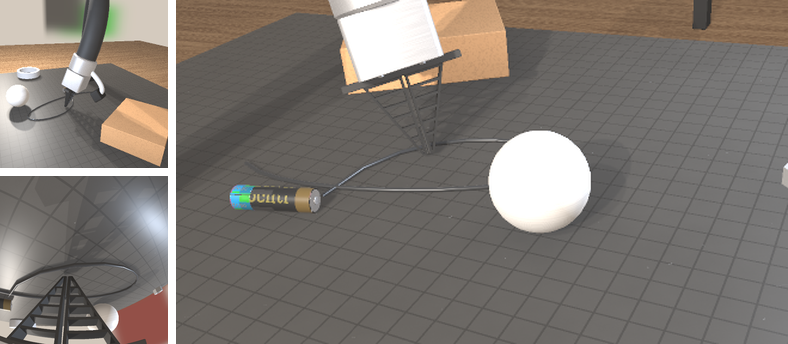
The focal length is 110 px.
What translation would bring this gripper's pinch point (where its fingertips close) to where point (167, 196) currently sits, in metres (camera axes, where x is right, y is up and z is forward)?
(0.080, 0.064, -0.048)

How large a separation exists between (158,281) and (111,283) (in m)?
0.150

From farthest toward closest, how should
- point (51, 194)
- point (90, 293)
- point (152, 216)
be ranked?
point (90, 293), point (152, 216), point (51, 194)

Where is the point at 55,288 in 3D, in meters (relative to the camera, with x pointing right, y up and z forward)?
(-0.024, -0.025, 0.087)

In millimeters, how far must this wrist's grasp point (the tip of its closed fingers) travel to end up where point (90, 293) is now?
68

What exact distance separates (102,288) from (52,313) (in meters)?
0.150

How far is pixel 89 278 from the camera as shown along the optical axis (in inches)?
4.66

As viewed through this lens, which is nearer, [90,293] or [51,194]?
[51,194]

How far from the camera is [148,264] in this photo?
0.417ft

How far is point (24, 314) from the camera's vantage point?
0.679 ft

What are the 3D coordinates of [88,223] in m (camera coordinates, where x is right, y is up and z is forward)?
(0.003, 0.023, 0.065)

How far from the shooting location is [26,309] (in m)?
0.175

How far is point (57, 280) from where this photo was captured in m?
0.108

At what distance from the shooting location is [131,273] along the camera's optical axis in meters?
0.134

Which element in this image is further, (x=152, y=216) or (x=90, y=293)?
(x=90, y=293)

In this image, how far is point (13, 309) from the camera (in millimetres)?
170

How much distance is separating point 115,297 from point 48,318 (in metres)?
0.171

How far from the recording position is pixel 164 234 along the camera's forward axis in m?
0.088

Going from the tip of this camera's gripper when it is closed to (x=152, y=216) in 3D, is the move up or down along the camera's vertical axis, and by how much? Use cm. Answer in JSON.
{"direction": "up", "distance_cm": 5.1}

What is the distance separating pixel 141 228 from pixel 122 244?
0.021m

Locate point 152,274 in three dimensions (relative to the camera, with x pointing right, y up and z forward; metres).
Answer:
(0.117, -0.024, 0.158)

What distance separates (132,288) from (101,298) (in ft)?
0.203

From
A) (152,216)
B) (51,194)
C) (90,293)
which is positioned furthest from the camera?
(90,293)

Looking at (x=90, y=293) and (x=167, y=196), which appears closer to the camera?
(x=167, y=196)

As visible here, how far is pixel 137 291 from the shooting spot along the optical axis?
213 millimetres

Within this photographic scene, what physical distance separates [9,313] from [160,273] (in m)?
0.341

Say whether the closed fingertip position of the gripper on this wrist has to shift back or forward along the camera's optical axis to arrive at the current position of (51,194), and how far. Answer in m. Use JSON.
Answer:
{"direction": "back", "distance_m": 0.057}
